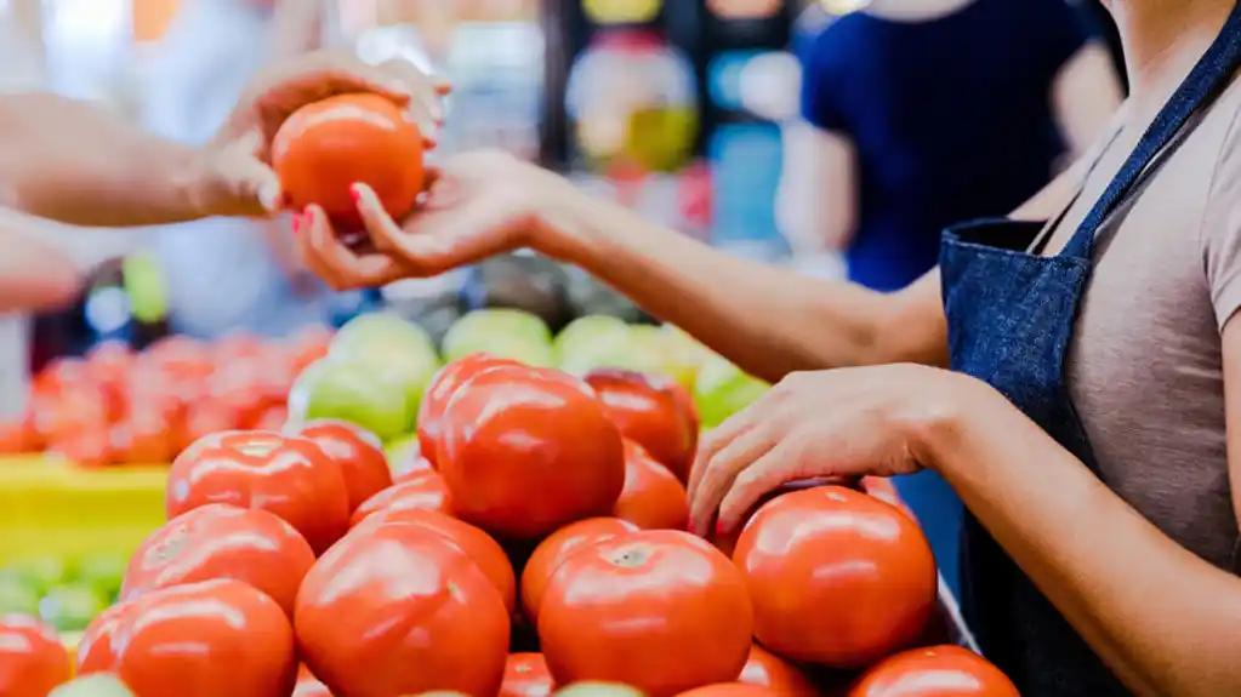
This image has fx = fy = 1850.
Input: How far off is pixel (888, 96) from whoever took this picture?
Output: approx. 1.43 metres
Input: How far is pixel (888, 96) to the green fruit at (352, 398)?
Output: approx. 0.50 metres
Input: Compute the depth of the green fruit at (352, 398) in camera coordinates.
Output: approx. 1.19 metres
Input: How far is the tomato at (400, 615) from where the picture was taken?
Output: approx. 0.70 metres
